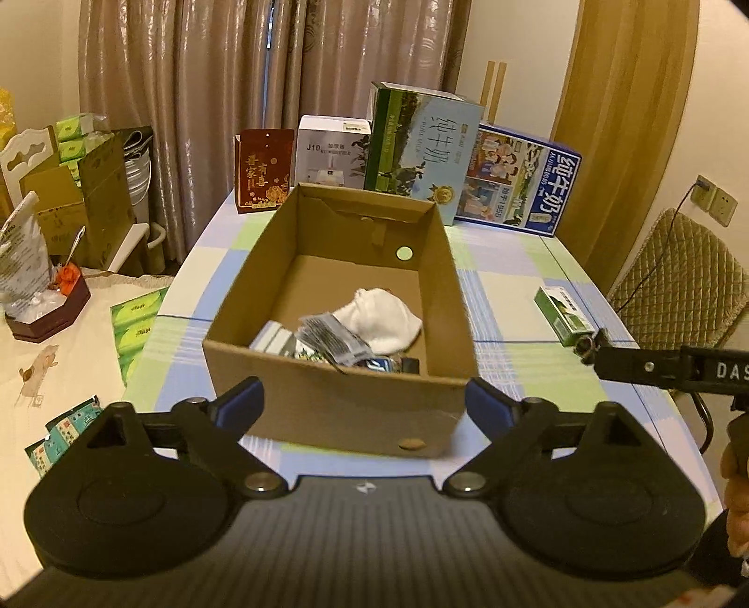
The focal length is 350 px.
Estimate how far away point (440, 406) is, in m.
0.262
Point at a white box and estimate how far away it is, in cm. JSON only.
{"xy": [331, 146], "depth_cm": 60.1}
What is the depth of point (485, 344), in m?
0.474
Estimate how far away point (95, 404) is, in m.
0.534
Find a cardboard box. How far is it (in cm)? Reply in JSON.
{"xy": [331, 241], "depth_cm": 55.5}
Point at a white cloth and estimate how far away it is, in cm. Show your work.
Location: (378, 317)
Edge pixels: (354, 296), (408, 346)
Span in pixels = sqrt((408 - 354)^2 + (346 - 296)^2) = 74 px
True span ≈ 9.1 cm
Distance = focal length * true span / span in pixels = 350 * 9.1 / 74 = 43.0 cm
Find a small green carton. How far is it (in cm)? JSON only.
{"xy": [555, 302], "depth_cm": 52.2}
